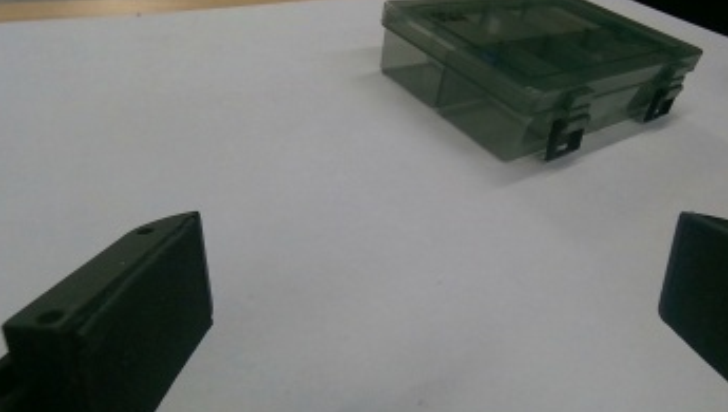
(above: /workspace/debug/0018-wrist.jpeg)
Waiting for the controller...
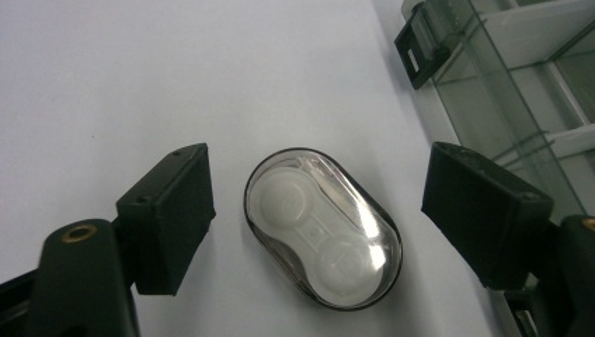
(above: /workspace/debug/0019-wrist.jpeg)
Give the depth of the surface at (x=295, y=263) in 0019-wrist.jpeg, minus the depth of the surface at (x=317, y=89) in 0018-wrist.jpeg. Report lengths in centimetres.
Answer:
-19.1
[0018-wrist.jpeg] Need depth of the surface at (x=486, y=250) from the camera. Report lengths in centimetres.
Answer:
20.3
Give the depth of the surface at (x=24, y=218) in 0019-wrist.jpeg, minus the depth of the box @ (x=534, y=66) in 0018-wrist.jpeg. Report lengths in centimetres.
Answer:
-13.7
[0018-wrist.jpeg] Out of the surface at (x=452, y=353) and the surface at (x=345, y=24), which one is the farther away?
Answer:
surface at (x=345, y=24)
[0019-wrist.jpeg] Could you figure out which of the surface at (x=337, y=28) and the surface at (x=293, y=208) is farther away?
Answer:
surface at (x=337, y=28)
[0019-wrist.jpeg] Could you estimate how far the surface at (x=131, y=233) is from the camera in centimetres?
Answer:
6.8
